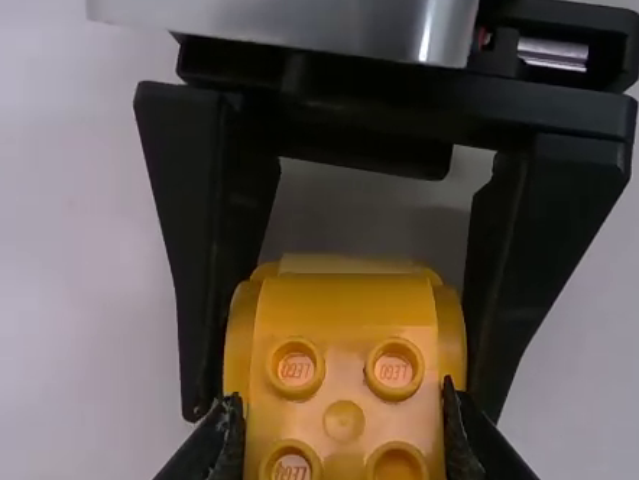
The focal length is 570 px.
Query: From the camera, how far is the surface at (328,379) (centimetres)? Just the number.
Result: 9.4
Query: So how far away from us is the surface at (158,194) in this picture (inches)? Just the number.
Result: 4.8
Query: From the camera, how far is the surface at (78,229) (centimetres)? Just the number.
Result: 18.1
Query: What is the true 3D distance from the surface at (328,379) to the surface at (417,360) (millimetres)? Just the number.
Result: 15
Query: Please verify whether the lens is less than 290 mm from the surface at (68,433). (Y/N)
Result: Y
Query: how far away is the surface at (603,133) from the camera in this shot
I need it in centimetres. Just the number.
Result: 10.4
